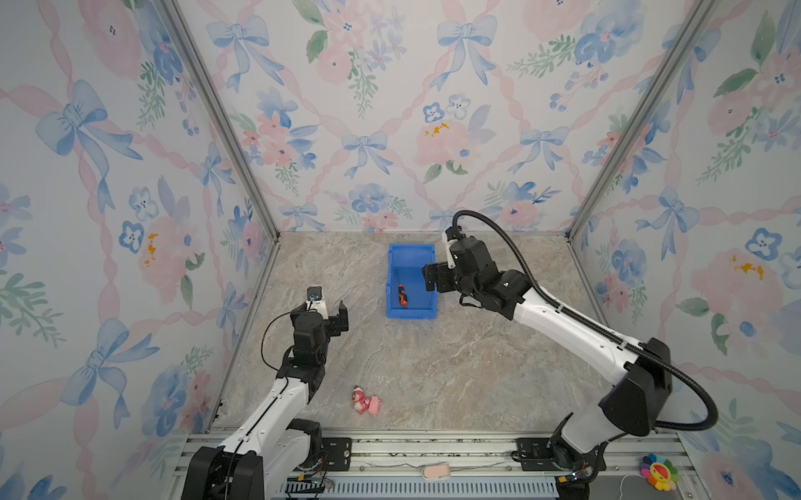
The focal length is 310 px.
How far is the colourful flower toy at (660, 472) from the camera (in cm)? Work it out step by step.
Real size ≈ 7.2 cm
Edge pixels: (650, 483), (670, 460)
Apparent size = √((670 - 650)² + (483 - 460)²) = 30 px
Depth = focal length × real size / apparent size = 310 × 7.2 / 30 = 74.4 cm
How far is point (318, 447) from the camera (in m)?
0.692
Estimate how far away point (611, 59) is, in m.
0.792
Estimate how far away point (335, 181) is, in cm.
107.7
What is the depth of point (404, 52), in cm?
79.3
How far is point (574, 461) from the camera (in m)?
0.659
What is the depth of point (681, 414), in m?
0.766
